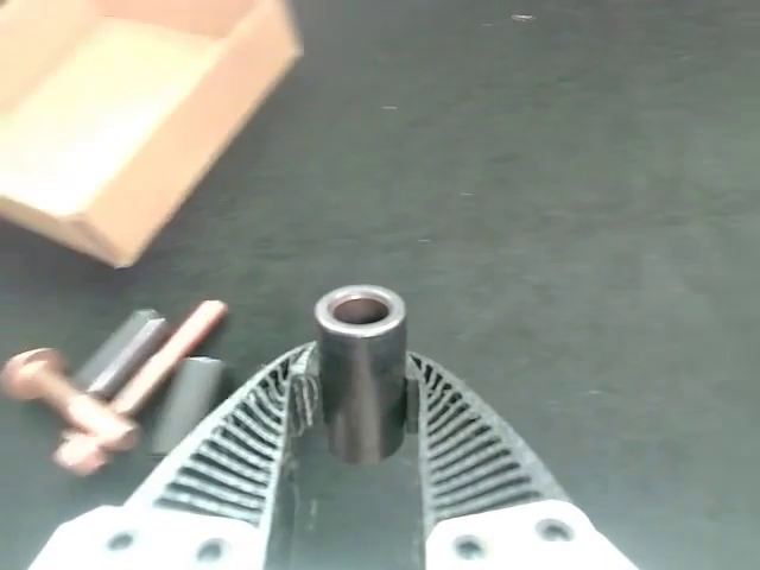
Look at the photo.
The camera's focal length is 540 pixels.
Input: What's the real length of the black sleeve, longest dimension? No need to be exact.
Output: Approximately 4 cm
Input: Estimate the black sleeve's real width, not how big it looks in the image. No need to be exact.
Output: Approximately 2 cm
